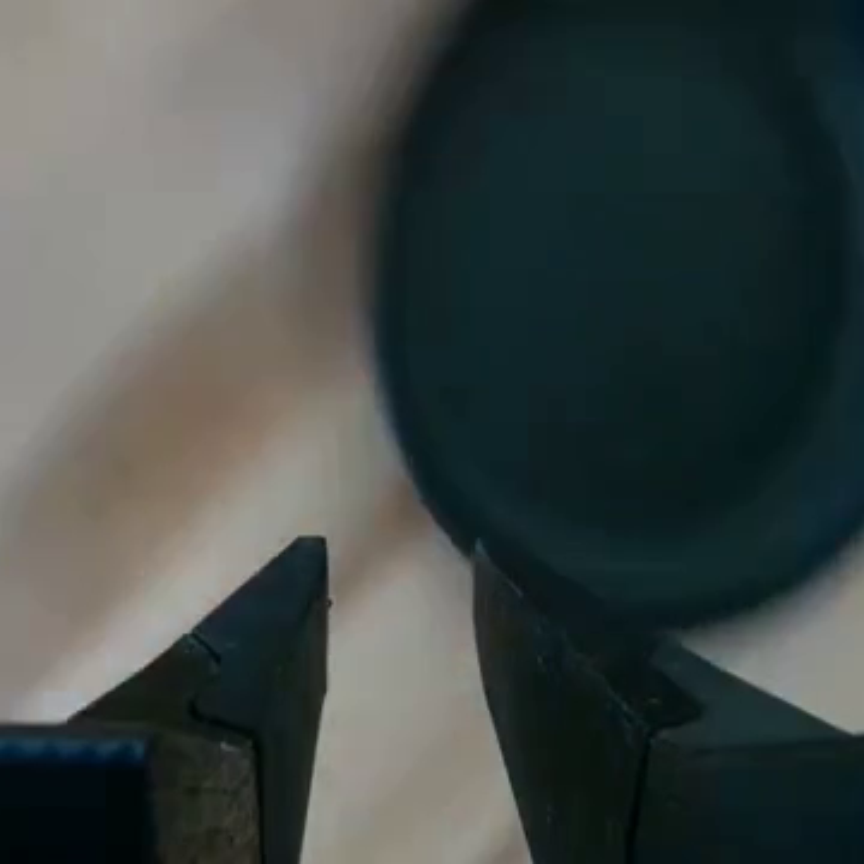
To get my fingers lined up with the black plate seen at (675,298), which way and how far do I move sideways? 8.5 cm right
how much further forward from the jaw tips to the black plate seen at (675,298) 12.7 cm
